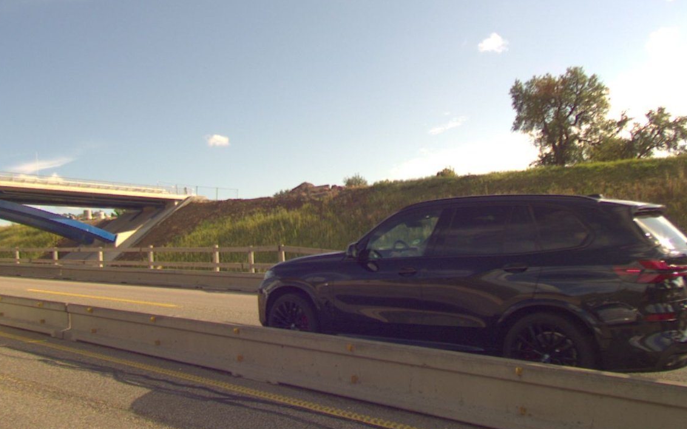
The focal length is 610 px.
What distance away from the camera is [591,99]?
210ft

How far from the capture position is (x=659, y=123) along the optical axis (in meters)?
55.9

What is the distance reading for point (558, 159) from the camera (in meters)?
69.1

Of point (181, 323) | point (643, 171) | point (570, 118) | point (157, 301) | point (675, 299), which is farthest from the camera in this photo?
point (570, 118)

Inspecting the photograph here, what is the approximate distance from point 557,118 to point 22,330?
65.5 metres

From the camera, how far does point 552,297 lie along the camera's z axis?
5061mm

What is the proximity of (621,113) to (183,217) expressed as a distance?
51999 millimetres

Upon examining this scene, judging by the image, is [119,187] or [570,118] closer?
[570,118]

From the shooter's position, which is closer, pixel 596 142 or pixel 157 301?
pixel 157 301

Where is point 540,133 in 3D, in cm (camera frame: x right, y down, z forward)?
(2273, -905, 7103)

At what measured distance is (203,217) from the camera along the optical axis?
76.3 m

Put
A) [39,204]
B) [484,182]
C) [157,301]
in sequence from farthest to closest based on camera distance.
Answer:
[39,204] → [484,182] → [157,301]

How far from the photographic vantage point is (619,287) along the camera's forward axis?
4580mm

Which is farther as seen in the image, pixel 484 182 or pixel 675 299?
pixel 484 182

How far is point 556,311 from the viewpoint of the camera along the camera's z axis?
503 cm

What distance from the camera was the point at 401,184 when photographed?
62306mm

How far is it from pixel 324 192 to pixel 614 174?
100 ft

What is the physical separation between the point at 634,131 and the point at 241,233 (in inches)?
1560

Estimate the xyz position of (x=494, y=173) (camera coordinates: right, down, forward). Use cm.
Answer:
(1668, -443, 6769)

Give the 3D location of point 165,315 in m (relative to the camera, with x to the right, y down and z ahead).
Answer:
(-3.37, 1.86, 11.33)

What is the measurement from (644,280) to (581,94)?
6405 cm

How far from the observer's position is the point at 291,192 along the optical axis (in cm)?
7261

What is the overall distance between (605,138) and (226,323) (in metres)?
66.9
